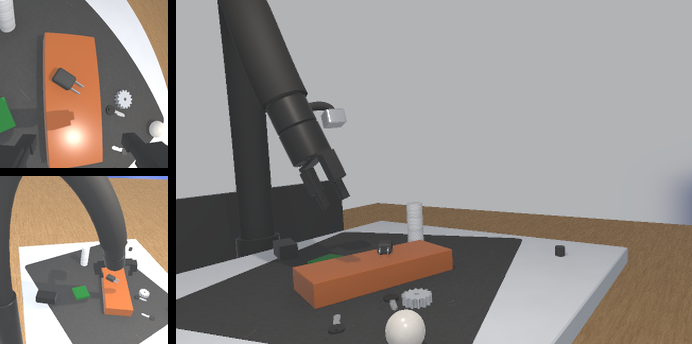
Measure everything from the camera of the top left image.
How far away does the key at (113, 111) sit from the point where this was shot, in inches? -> 10.7
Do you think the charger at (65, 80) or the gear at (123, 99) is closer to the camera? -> charger
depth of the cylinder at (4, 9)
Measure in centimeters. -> 17.1
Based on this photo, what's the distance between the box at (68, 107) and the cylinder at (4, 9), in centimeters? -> 18.8
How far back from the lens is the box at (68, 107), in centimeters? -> 21.0
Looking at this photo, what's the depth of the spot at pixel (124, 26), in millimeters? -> 346
